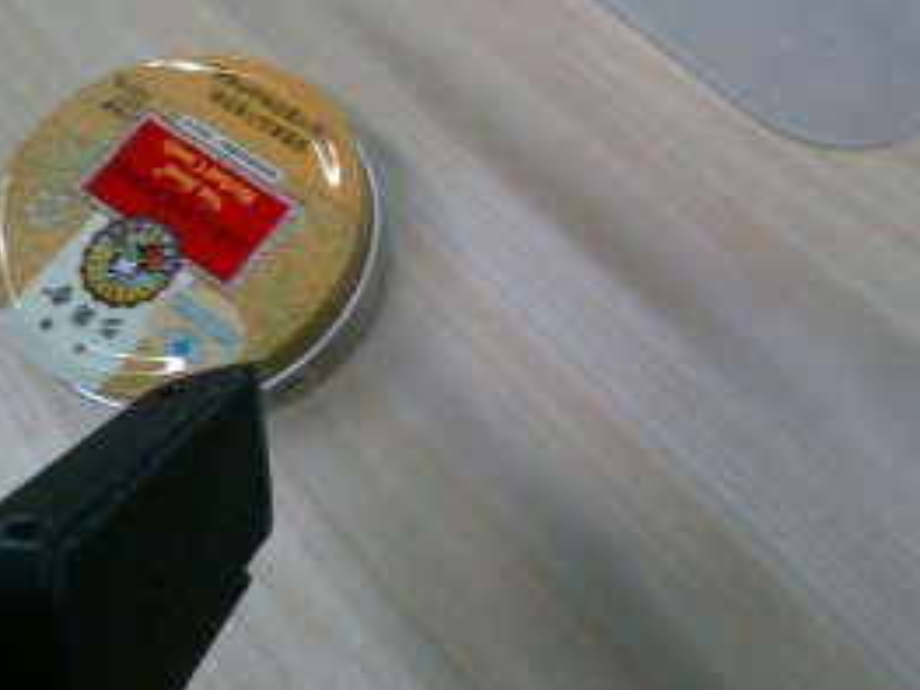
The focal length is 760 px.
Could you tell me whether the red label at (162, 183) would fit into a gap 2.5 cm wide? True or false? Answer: True
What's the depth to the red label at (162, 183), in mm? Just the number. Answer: 139
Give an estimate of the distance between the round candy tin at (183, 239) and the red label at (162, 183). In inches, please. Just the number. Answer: 0.5
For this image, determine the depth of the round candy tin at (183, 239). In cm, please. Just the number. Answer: 13.5
